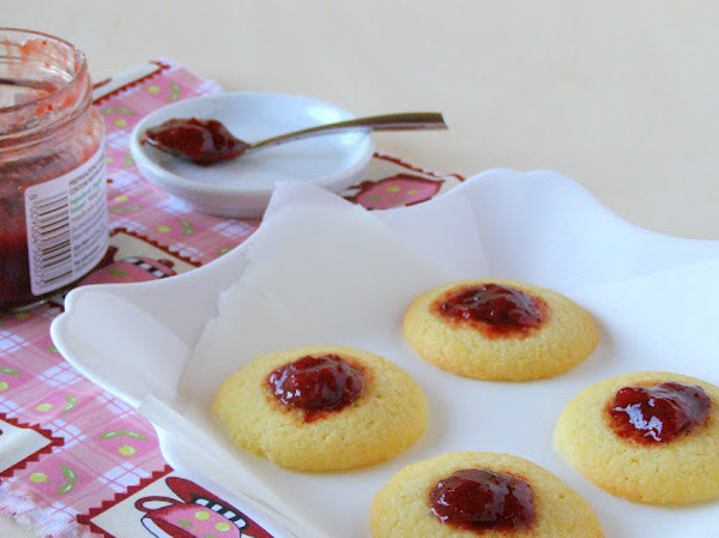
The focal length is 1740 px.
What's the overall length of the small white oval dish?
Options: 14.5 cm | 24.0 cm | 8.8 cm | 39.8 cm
8.8 cm
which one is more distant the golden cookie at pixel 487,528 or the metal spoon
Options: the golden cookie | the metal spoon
the metal spoon
